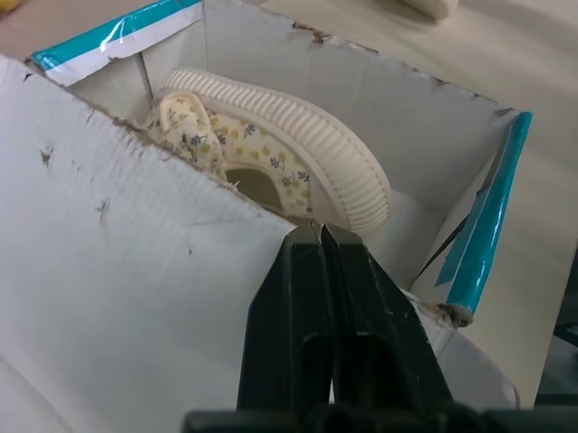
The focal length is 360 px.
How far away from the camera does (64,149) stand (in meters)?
0.119

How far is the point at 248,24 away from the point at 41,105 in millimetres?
118

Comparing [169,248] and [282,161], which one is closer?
[169,248]

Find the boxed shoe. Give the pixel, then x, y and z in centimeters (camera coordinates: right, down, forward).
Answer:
[298,158], at (0.4, -2.7, 16.2)

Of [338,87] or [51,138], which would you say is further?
[338,87]

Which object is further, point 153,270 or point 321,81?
point 321,81

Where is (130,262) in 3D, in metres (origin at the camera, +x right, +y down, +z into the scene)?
(-0.052, 0.014, 0.116)

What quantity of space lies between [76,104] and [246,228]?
7.4 centimetres

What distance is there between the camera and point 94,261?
12.1 cm

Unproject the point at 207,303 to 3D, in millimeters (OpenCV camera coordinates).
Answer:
(-24, 25, 105)

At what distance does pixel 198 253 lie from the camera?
106 millimetres

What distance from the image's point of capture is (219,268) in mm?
103

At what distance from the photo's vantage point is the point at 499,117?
0.172 metres

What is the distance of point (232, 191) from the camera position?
3.96 inches

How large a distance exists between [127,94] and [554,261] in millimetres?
280

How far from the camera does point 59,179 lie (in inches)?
4.70

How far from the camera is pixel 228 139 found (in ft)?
0.580

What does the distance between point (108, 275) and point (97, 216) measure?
2.1 cm
